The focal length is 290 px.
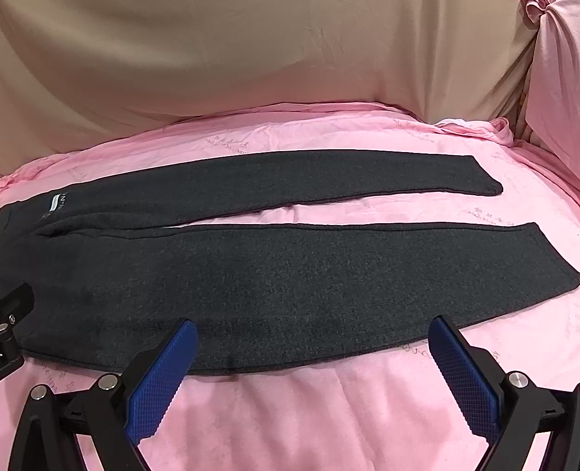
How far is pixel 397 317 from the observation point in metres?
0.230

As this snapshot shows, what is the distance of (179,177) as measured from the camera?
41.6 cm

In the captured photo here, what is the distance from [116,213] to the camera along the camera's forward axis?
35.9 centimetres

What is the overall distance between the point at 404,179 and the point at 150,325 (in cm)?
36.1

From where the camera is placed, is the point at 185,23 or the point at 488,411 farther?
the point at 185,23

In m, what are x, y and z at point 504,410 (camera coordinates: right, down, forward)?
(0.057, 0.048, 0.052)

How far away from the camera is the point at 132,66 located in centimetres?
45.8

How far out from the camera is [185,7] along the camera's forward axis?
0.380 metres

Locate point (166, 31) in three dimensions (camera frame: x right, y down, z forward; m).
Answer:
(-0.243, -0.383, 0.414)

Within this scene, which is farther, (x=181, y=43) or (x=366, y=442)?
(x=181, y=43)

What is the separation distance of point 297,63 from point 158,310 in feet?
1.655

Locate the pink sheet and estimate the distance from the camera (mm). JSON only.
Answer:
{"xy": [312, 439], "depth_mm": 166}

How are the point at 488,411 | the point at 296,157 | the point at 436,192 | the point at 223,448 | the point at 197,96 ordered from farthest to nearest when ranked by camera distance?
1. the point at 197,96
2. the point at 296,157
3. the point at 436,192
4. the point at 223,448
5. the point at 488,411

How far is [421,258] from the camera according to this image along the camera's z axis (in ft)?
0.904

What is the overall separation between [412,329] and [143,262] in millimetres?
276

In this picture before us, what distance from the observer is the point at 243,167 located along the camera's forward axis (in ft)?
1.399

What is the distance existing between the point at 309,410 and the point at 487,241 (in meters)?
0.272

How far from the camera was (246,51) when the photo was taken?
476 millimetres
